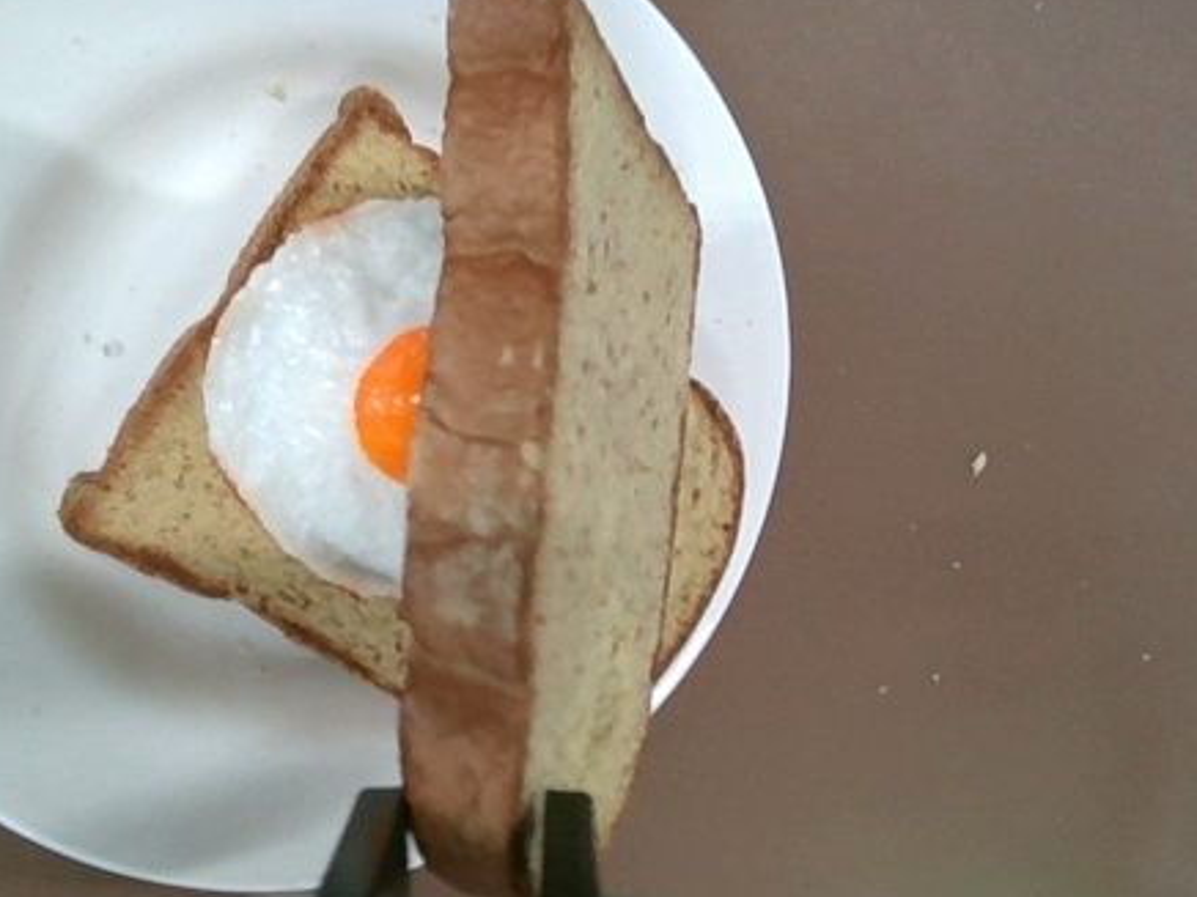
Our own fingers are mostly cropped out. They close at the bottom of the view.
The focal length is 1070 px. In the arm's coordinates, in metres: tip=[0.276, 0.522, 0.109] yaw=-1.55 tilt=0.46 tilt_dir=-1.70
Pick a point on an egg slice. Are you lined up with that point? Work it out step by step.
Egg slice: pixel (314, 451)
Where the gripper would land: (330, 670)
Offset right in the picture ~ -0.003 m
Offset up in the picture ~ 0.052 m
Picture right, in the arm's axes = (cos(yaw), sin(yaw)) = (cos(-1.55), sin(-1.55)) = (0.021, -1.000)
Picture up, in the arm's axes = (-sin(yaw), cos(yaw)) = (1.000, 0.021)
Move = offset right * picture right + offset up * picture up = -0.003 * (0.021, -1.000) + 0.052 * (1.000, 0.021) = (0.052, 0.004) m
Goal = tip + move = (0.276, 0.522) + (0.052, 0.004) = (0.328, 0.526) m
Length of the move = sqrt(0.052**2 + 0.004**2) = 0.052 m
Lined up (within 0.02 m)? 0.052 >= 0.02, so no
